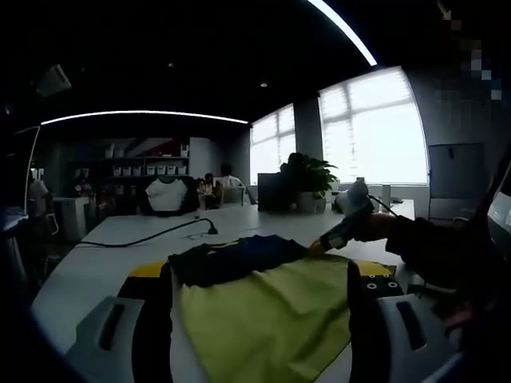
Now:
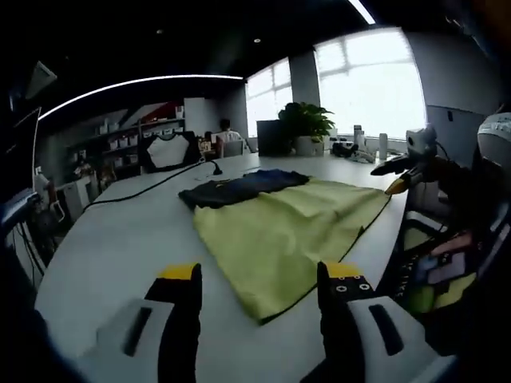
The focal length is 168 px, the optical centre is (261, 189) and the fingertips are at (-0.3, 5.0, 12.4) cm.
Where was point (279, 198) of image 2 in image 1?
[273, 282]
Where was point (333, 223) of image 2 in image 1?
[326, 323]
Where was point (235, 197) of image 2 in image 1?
[226, 274]
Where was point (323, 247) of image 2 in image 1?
[311, 354]
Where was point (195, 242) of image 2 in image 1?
[180, 332]
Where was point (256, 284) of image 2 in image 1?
out of view
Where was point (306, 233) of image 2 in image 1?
[295, 336]
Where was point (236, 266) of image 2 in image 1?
[220, 370]
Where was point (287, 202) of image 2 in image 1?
[281, 289]
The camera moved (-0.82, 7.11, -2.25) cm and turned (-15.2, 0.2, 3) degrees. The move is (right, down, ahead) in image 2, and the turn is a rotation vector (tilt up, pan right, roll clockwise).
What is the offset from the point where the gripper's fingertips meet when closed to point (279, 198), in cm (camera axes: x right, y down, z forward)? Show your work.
In image 1: (273, 282)
Lens distortion: too large to triangulate
Depth by eye ≈ 31.2 cm
Right of the camera = (x - centre x) · depth / focal length = (279 - 261) · 31.2 / 168 = 3.3 cm
Down from the camera = (y - centre y) · depth / focal length = (198 - 189) · 31.2 / 168 = 1.7 cm
From the fingertips = (right, down, depth) - fingertips = (3.3, 1.7, 31.2) - (-0.3, 5.0, 12.4) = (3.6, -3.3, 18.8) cm
Between the fingers? no
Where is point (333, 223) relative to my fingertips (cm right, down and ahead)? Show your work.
In image 1: (326, 323)
Lens distortion: too large to triangulate
Depth by eye ≈ 20.6 cm
Right of the camera ≈ 9.6 cm
Down from the camera ≈ 4.6 cm
From the fingertips = (right, down, depth) - fingertips = (9.6, 4.6, 20.6) - (-0.3, 5.0, 12.4) = (9.9, -0.4, 8.2) cm
Between the fingers? no
